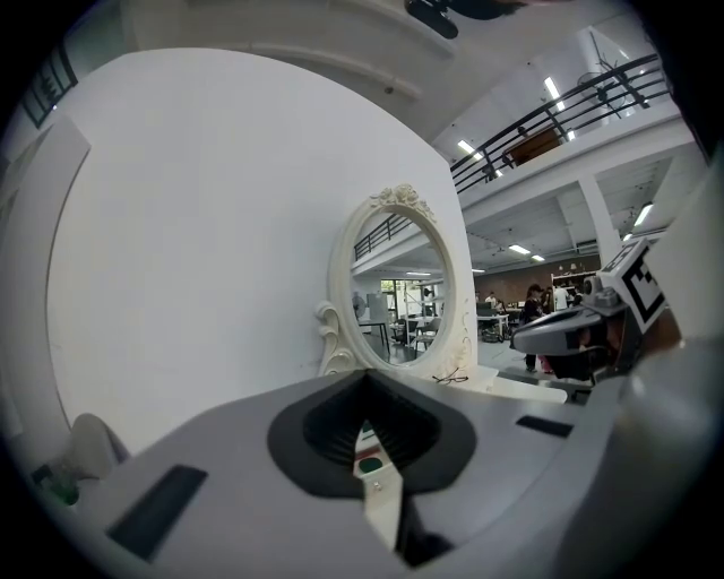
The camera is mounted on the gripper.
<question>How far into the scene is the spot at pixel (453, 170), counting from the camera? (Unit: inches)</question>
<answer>about 114.9 inches</answer>
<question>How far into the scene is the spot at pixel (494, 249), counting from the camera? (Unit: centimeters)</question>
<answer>about 370.9 centimeters</answer>
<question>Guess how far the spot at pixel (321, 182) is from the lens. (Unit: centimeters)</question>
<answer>about 48.9 centimeters</answer>
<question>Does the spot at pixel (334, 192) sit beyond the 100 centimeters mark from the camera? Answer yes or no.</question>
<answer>no</answer>
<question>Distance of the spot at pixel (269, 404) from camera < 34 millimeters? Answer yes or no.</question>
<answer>no</answer>
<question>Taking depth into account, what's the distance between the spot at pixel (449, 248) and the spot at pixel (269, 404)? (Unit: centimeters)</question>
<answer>about 75.4 centimeters</answer>
